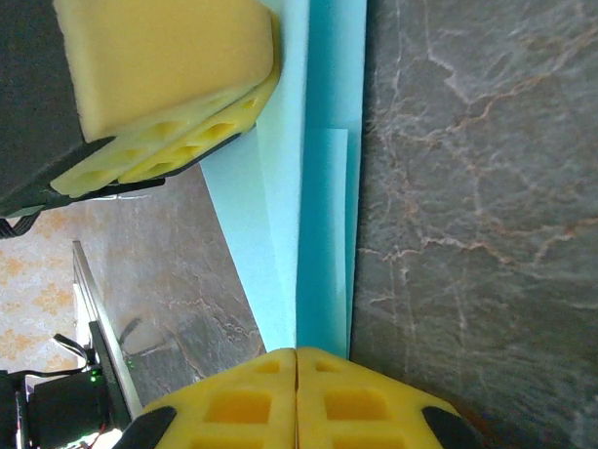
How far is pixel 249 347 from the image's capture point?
0.435ft

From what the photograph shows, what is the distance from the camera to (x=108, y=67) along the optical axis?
0.068 meters

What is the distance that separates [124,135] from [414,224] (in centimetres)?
5.9

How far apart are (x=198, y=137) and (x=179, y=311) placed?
122 mm

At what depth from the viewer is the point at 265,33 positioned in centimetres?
7.7

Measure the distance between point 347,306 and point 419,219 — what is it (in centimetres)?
2.8

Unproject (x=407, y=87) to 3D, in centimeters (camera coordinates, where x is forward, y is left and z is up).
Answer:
(7.0, -2.0, 2.5)

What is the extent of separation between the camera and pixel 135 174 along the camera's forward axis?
4.19 inches

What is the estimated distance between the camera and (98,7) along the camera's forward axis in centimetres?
6.6

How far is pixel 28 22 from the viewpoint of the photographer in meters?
0.068

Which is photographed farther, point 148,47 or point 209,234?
point 209,234

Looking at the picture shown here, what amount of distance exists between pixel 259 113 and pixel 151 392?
234 millimetres

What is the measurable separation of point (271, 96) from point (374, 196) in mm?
34

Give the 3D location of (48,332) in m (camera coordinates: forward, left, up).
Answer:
(0.634, 0.420, -0.180)

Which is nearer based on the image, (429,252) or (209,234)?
(429,252)

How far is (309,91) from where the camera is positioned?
0.269 ft

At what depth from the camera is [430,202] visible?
0.069 m

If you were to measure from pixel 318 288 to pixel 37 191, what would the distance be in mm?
67

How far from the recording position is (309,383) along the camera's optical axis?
0.072m

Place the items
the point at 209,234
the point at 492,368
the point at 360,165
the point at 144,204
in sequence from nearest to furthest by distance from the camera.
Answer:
1. the point at 492,368
2. the point at 360,165
3. the point at 209,234
4. the point at 144,204

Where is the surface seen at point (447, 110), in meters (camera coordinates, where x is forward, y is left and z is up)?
(0.064, -0.025, 0.019)

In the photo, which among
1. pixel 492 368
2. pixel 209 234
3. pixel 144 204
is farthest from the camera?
pixel 144 204

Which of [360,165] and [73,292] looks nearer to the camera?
[360,165]
